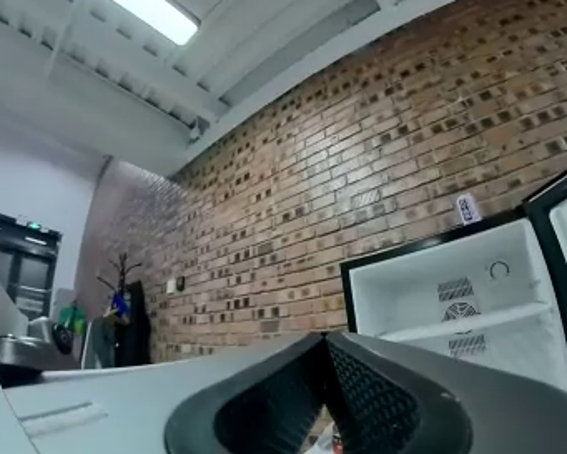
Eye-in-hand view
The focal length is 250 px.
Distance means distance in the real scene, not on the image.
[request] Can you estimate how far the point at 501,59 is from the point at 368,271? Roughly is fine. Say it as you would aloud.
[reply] forty inches
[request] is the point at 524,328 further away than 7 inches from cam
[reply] yes
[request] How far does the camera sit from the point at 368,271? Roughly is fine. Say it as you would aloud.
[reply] twenty inches
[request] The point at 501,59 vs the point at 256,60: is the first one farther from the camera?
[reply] no
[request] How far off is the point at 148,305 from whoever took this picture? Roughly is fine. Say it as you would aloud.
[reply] seventy-nine inches
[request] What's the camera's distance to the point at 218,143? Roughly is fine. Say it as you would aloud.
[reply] seventy-four inches
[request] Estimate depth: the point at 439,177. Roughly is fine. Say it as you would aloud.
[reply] twenty-nine inches
